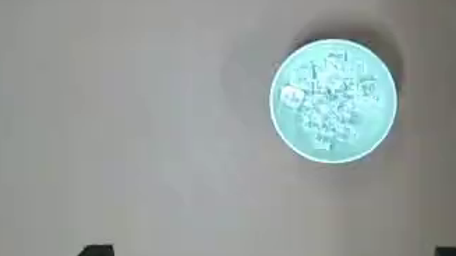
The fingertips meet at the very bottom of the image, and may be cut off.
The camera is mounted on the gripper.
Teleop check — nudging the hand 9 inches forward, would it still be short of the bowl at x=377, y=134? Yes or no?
yes
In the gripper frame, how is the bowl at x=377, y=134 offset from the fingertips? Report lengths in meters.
right by 0.079 meters; down by 0.065 meters; forward by 0.437 meters
